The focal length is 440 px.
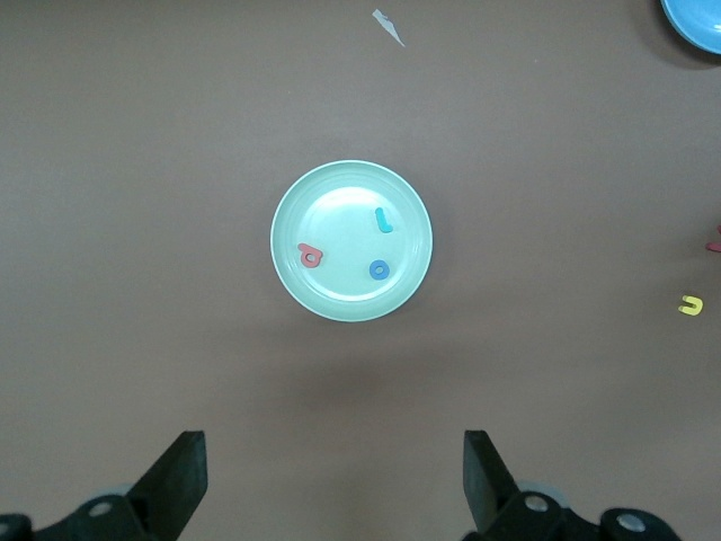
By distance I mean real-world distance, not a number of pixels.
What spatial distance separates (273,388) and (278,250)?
18.6cm

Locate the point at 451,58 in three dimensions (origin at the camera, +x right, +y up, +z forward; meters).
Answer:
(0.106, 0.264, 0.527)

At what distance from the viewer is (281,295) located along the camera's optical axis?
0.565m

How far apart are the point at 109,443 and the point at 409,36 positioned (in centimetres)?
65.8

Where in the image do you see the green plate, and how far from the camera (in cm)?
(338, 202), 54.5 cm

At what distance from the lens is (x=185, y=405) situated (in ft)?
1.916

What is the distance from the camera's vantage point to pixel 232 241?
55.5 centimetres

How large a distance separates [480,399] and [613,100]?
0.414 meters

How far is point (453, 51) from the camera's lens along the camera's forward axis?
0.526m

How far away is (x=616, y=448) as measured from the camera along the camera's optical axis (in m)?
0.597

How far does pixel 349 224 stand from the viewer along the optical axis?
54.9 centimetres

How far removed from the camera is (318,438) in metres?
0.592

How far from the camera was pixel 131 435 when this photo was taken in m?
0.589

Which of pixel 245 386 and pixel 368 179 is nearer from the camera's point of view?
pixel 368 179

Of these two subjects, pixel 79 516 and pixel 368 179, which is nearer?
pixel 79 516

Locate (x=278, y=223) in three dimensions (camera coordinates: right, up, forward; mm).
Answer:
(-104, 63, 534)

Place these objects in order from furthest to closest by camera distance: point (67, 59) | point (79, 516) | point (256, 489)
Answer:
point (256, 489)
point (67, 59)
point (79, 516)

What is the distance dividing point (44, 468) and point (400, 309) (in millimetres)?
534
